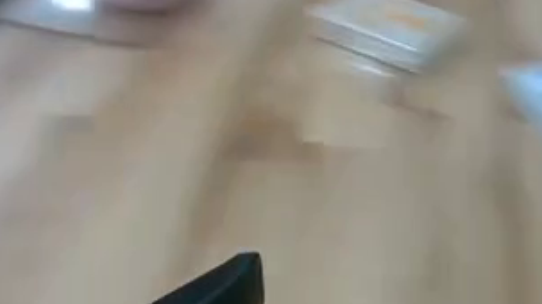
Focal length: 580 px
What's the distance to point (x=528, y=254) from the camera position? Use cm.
About 27.8 cm
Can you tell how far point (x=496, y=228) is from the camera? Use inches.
About 11.5 in
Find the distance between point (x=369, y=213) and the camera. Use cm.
About 30.8 cm
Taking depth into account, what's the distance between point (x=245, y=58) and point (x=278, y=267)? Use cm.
About 18.9 cm
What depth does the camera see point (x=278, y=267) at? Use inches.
About 11.2 in
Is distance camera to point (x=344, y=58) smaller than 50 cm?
Yes
